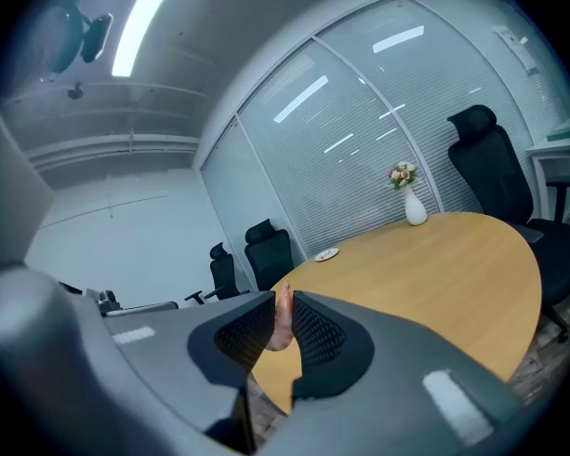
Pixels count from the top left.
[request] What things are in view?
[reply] Table, black chairs, vase of flowers, small round white dish, gripper
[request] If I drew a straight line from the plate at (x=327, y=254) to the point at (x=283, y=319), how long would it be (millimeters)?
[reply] 757
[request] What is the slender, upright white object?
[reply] It is a white vase.
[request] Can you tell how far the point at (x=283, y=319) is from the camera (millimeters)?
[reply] 100
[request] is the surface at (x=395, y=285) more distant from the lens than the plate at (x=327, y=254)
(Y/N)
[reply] N.
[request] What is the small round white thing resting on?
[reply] On the wooden table
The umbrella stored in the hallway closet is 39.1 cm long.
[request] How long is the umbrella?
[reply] The umbrella is 39.1 cm long.
